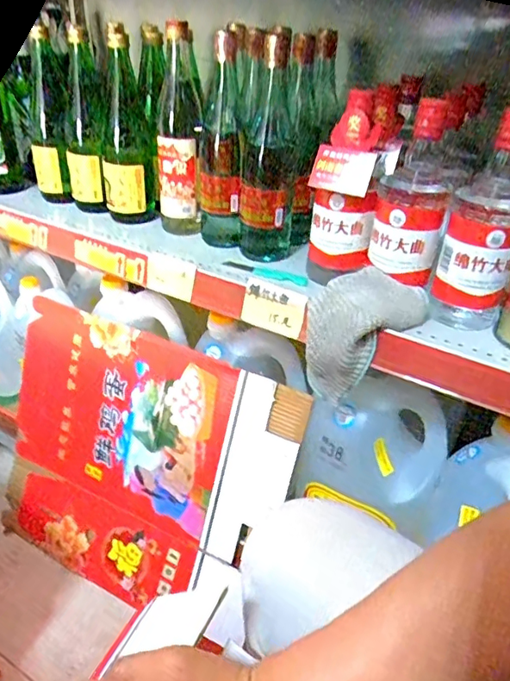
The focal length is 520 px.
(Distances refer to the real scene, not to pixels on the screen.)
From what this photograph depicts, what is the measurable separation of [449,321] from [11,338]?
29.63 inches

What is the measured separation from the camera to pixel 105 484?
2.788 feet

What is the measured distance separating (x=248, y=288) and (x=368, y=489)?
0.306 m

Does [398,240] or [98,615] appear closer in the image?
[398,240]

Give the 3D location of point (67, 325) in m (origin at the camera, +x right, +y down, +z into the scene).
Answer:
(-0.302, -0.024, 0.842)

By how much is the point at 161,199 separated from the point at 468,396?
0.504 meters

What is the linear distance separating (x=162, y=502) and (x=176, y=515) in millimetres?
31

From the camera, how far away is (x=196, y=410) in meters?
0.759

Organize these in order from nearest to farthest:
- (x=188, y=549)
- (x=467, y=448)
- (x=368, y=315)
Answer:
(x=368, y=315)
(x=467, y=448)
(x=188, y=549)

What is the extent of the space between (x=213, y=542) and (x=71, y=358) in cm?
36.8

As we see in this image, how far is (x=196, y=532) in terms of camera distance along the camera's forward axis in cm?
78.7

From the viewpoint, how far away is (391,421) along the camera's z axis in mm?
657

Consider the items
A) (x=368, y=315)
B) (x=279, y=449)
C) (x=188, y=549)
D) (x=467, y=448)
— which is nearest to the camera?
(x=368, y=315)

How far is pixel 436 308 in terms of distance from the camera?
0.591 m

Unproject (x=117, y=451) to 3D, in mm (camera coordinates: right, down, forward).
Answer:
(-219, 176, 832)

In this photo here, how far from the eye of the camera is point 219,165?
68.3cm

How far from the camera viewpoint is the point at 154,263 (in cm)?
68.8

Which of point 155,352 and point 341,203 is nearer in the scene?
point 341,203

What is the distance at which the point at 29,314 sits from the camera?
2.905 ft

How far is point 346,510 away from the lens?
0.460 m

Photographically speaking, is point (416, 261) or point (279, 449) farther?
point (279, 449)

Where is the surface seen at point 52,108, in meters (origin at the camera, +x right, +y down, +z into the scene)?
(-0.305, -0.350, 0.788)

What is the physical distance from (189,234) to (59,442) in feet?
1.376
